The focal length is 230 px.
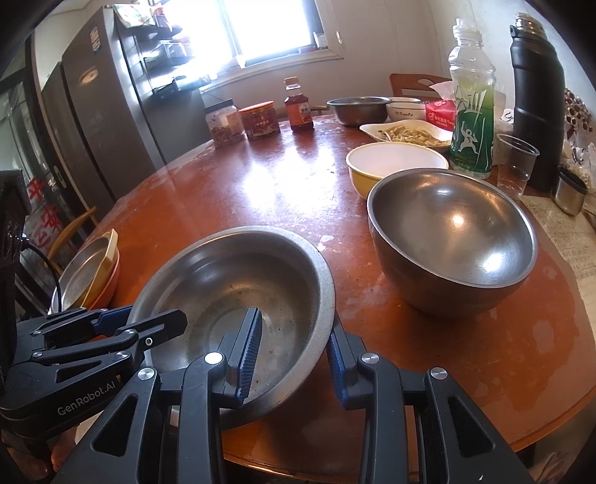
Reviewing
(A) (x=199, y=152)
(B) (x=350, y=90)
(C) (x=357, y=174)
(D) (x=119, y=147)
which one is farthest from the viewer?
(B) (x=350, y=90)

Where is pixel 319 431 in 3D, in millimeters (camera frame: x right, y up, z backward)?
(14, -99, -100)

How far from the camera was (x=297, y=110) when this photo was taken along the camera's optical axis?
0.49m

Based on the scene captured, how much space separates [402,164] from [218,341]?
10.59 inches

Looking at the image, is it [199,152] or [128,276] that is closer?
[128,276]

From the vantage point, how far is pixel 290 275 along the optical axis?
159mm

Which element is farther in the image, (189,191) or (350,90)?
(350,90)

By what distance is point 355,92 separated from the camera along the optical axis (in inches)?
42.85

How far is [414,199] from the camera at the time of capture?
0.497 ft

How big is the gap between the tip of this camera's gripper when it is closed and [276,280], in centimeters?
4.4

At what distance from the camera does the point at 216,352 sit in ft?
0.26

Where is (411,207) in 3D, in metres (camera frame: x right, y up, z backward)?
(0.086, 0.035, -0.150)

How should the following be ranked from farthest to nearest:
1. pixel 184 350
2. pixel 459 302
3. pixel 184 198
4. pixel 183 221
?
pixel 184 198
pixel 183 221
pixel 184 350
pixel 459 302

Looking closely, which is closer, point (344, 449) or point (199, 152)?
point (344, 449)

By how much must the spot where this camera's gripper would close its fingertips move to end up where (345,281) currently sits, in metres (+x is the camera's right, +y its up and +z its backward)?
(0.038, 0.016, -0.045)

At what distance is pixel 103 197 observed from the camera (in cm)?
106.7

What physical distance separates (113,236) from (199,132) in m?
1.26

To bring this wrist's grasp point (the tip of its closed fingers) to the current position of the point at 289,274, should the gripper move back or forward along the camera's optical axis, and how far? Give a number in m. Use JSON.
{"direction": "forward", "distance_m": 0.031}

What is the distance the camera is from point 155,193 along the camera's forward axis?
46.6 centimetres

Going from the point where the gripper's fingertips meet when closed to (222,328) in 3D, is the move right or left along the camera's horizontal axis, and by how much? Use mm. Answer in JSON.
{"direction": "left", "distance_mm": 55}

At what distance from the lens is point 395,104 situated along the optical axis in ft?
1.41

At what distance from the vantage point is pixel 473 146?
20.8 centimetres

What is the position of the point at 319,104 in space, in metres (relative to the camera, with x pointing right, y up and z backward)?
(0.157, 0.920, -1.181)

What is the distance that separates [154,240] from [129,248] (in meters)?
0.06

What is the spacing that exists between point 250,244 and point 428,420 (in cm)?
15.9

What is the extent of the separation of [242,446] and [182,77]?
1.35 metres

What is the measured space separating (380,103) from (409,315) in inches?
19.07
